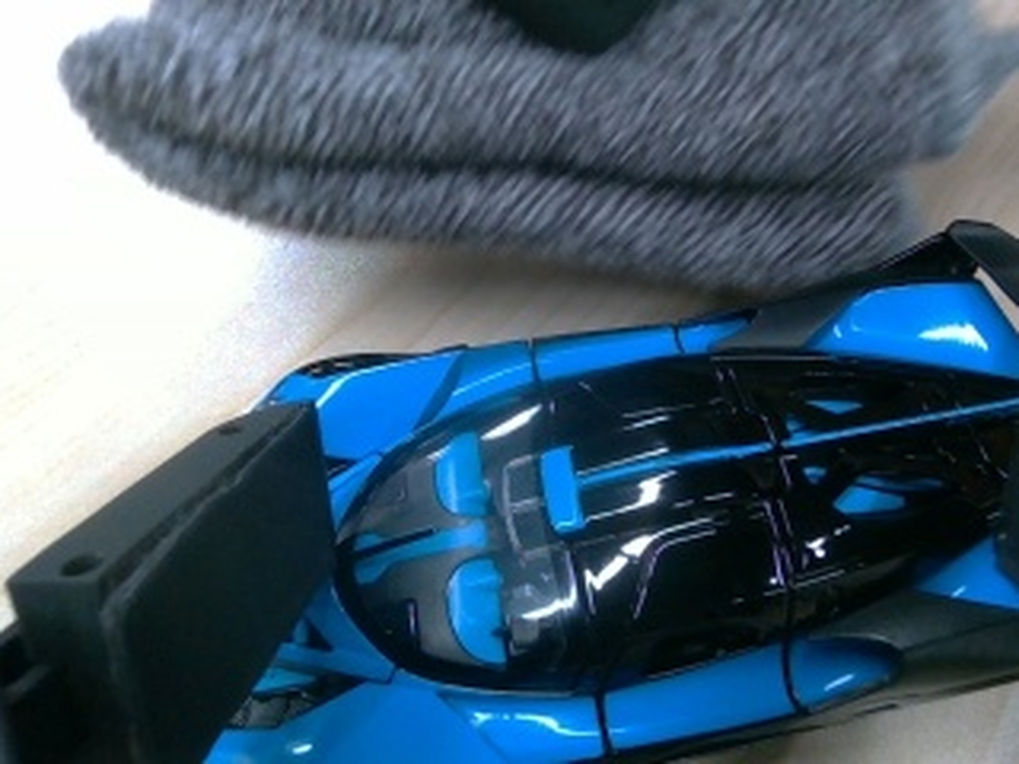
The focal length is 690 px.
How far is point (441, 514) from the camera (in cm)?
9.7
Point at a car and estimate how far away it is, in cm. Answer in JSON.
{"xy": [667, 514], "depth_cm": 8.7}
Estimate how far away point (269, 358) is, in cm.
13.9
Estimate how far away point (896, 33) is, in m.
0.11
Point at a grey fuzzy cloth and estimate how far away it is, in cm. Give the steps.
Position in the image: (692, 157)
Edge pixels: (106, 144), (960, 144)
Apparent size = 960 − 106 = 854 px
Real size ≈ 13.9 cm
Distance = focal length × real size ÷ apparent size = 690 × 13.9 ÷ 854 = 11.2 cm
